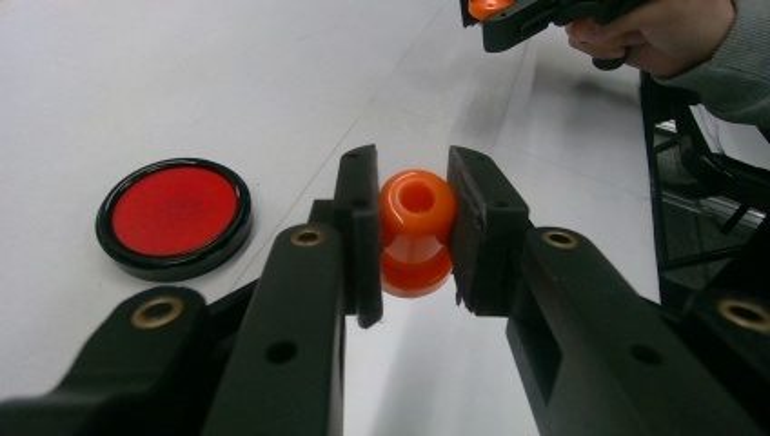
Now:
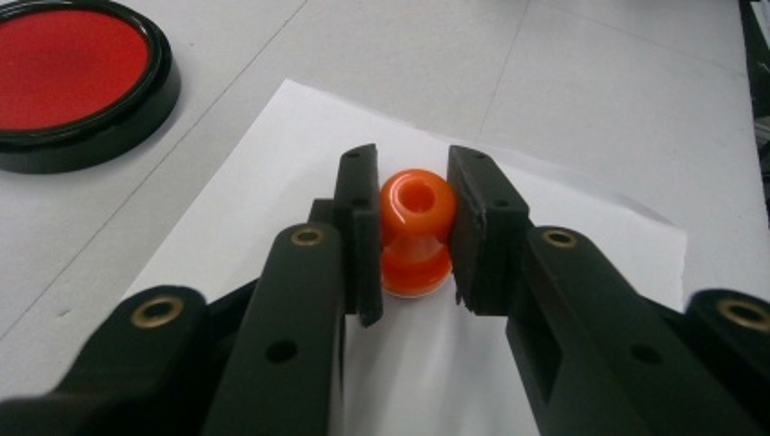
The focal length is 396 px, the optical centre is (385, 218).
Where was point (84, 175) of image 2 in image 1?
[193, 283]
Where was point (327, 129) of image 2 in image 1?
hidden
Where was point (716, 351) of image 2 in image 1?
on the gripper
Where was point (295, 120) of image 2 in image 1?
hidden
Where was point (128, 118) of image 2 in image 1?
[225, 246]
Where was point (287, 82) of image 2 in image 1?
hidden
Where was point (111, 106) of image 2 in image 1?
[216, 238]
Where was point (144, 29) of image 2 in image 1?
[232, 180]
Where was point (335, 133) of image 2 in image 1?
hidden
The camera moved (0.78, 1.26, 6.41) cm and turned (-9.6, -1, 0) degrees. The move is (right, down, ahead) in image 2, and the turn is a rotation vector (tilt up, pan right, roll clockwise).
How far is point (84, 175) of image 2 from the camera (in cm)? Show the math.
In image 1: (193, 283)
Lens distortion: small
Corrected for the turn = (193, 283) rotated by (9.6, 1, 0) degrees = (204, 216)
Parallax in x = 204 − 84 = 120 px
Pixels from centre = 204 − 385 = -181 px
Depth = (focal length × move right − pixels from centre × move ahead) ÷ parallax = (396 × 0.78 − (-181) × 6.41) ÷ 120 = (308.88 − (-1160.21)) ÷ 120 = 1469.09 ÷ 120 = 12.2 cm
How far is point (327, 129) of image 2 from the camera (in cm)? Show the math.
In image 1: hidden, so can't triangulate
Estimated depth ≈ 13.9 cm
